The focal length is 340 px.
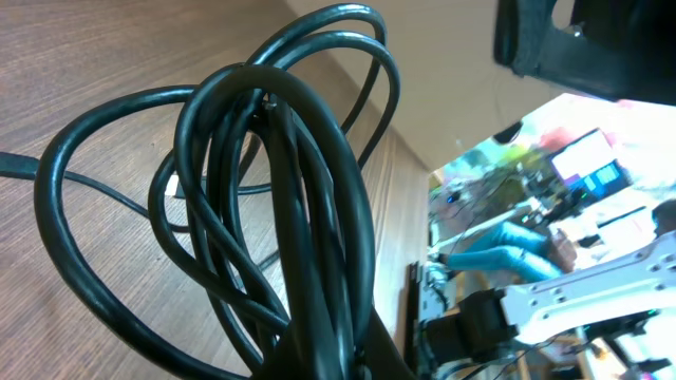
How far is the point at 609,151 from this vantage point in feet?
6.601

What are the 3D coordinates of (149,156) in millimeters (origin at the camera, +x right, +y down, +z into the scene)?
(-195, -36, 352)

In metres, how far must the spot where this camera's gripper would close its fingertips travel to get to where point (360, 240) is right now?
0.029

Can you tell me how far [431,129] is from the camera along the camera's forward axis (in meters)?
0.883

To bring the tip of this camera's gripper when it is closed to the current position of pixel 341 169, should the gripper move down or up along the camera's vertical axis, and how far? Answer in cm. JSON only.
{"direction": "up", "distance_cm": 3.9}

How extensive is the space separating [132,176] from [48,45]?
0.492 feet

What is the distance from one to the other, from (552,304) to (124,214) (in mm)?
469

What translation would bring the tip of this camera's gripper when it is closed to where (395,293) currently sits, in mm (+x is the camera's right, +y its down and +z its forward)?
(95, 136, 468)

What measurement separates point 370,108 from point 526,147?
2.027 meters

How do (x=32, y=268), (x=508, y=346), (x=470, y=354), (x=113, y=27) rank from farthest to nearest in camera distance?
(x=470, y=354) > (x=508, y=346) > (x=113, y=27) > (x=32, y=268)

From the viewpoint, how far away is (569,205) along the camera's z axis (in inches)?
79.32

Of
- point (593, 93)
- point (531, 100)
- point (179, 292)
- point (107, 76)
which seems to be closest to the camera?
point (593, 93)

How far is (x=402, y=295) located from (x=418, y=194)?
0.312 meters

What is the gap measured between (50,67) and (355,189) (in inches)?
15.15

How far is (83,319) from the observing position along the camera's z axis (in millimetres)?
252

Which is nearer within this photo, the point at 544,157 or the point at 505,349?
the point at 505,349

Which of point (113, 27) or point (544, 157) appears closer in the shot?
point (113, 27)

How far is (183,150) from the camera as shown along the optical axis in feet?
0.341

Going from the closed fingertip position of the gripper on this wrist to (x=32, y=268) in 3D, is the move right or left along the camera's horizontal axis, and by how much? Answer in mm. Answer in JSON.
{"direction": "left", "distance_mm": 219}

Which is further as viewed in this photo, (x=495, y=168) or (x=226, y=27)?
(x=495, y=168)

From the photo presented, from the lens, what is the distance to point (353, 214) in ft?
0.254

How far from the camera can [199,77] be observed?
18.06 inches

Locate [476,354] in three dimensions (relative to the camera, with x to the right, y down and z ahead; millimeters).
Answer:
(188, 222, 462)

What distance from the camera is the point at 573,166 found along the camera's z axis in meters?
2.137

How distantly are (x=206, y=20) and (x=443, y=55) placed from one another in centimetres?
50.4

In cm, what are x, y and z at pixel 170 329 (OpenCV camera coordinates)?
(-14.4, 11.9, 29.2)

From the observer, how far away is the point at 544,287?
0.418 metres
